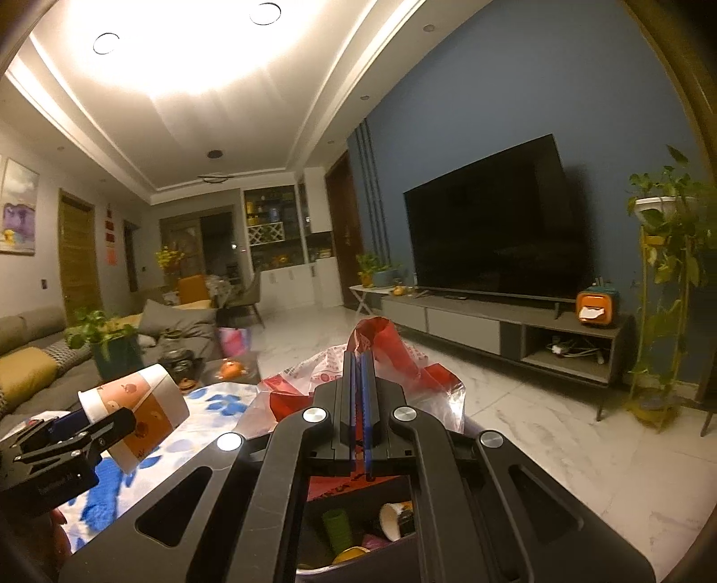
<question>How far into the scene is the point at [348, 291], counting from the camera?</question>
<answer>436 centimeters.</answer>
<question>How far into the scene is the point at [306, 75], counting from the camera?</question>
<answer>205 centimeters.</answer>
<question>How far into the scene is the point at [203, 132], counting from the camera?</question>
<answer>261 centimeters.</answer>
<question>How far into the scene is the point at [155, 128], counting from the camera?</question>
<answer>207 centimeters.</answer>
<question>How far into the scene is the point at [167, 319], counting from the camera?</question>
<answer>178 centimeters.</answer>
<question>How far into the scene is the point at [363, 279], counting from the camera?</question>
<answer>298 centimeters.</answer>
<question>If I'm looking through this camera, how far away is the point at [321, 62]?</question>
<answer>Roughly 188 centimeters.</answer>
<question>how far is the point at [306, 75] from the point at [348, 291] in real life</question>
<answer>Close to 314 centimeters.</answer>
